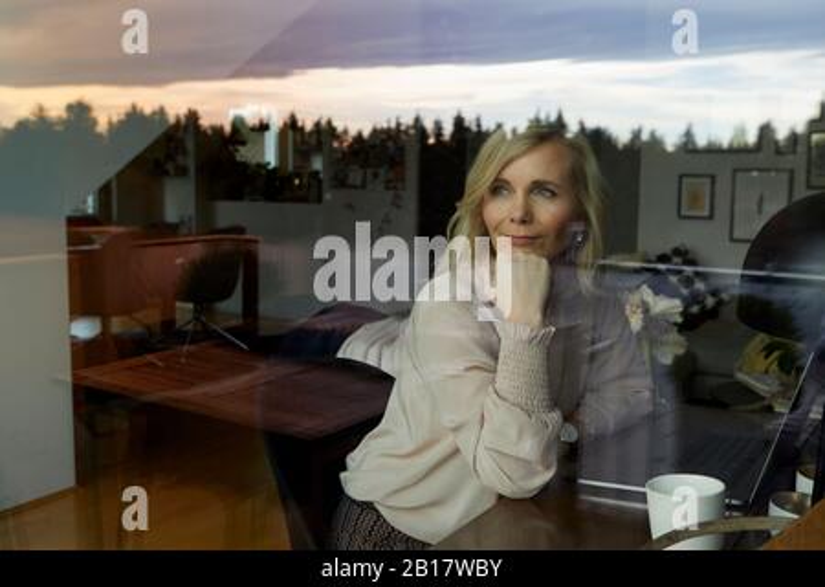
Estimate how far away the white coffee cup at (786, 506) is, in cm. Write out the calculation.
Edges: (768, 502), (809, 506)
Physical size ≈ 4.0 cm
Apparent size = √((809 − 768)² + (506 − 502)²) = 41 px
Focal length ≈ 890 px
Depth = focal length × physical size / apparent size = 890 × 4.0 / 41 = 86.8 cm
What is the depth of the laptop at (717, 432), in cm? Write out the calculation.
Edges: (581, 489), (824, 387)
Physical size ≈ 33.6 cm
Apparent size = √((824 − 581)² + (489 − 387)²) = 264 px
Depth = focal length × physical size / apparent size = 890 × 33.6 / 264 = 113.3 cm
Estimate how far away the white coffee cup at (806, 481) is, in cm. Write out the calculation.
Edges: (806, 463), (803, 494)
Physical size ≈ 3.1 cm
Apparent size = √((806 − 803)² + (494 − 463)²) = 31 px
Depth = focal length × physical size / apparent size = 890 × 3.1 / 31 = 89.0 cm
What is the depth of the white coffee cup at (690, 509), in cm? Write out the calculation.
Edges: (647, 510), (724, 510)
Physical size ≈ 7.0 cm
Apparent size = 724 − 647 = 77 px
Depth = focal length × physical size / apparent size = 890 × 7.0 / 77 = 80.9 cm
